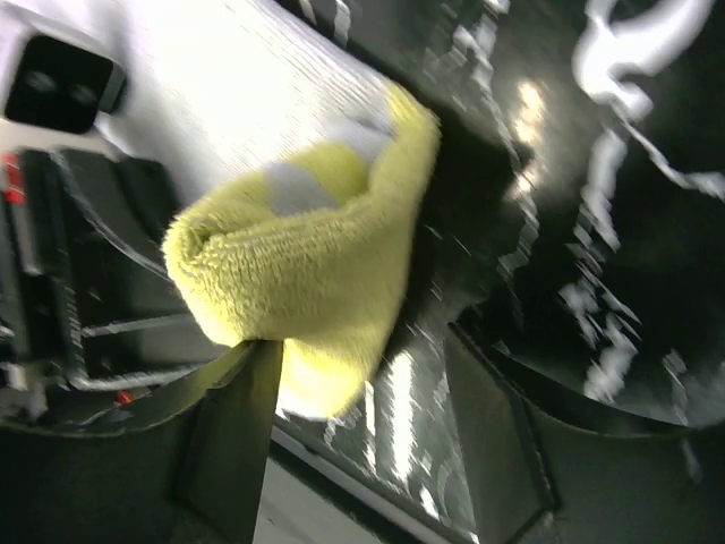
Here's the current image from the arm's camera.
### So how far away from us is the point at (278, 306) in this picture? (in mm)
115 mm

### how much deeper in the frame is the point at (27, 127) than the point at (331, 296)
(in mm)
69 mm

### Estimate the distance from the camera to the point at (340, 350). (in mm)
147 mm

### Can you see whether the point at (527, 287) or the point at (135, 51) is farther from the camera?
the point at (135, 51)

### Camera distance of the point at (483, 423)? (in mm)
105 mm

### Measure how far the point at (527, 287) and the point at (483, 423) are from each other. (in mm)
43 mm

